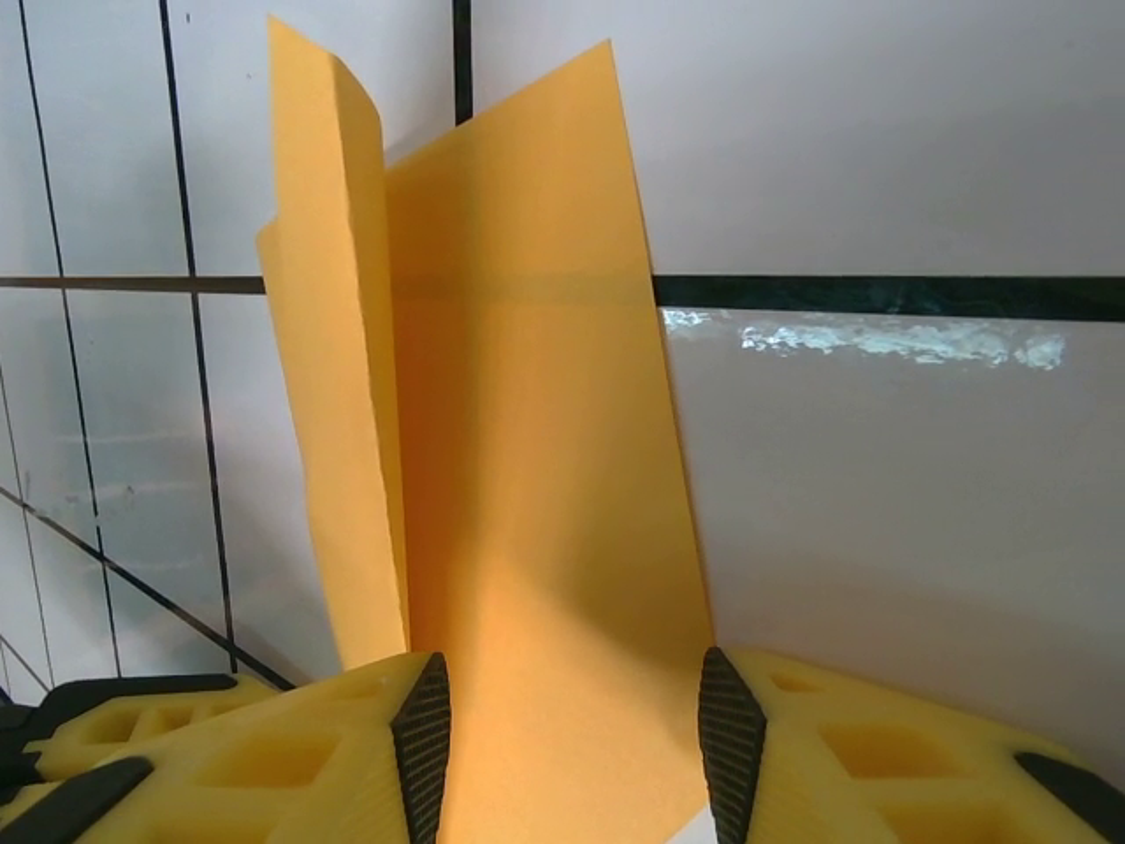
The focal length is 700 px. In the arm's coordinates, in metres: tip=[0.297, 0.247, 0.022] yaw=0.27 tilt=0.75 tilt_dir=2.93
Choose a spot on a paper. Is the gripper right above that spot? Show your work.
Paper: at (528, 440)
Spot straight below the gripper: (628, 653)
Gap right in the picture ≈ -0.018 m
Gap up in the picture ≈ 0.030 m
Picture right, in the arm's axes = (cos(yaw), sin(yaw)) = (cos(0.27), sin(0.27)) = (0.964, 0.267)
Picture up, in the arm's axes = (-sin(yaw), cos(yaw)) = (-0.267, 0.964)
Move = gap right × picture right + gap up × picture up = -0.018 × (0.964, 0.267) + 0.030 × (-0.267, 0.964) = (-0.025, 0.024) m
Target = tip + move = (0.297, 0.247) + (-0.025, 0.024) = (0.272, 0.271) m
Distance to move = √((-0.025)² + 0.024²) = 0.035 m
Lined up (within 0.02 m)? 0.035 ≥ 0.02, so no
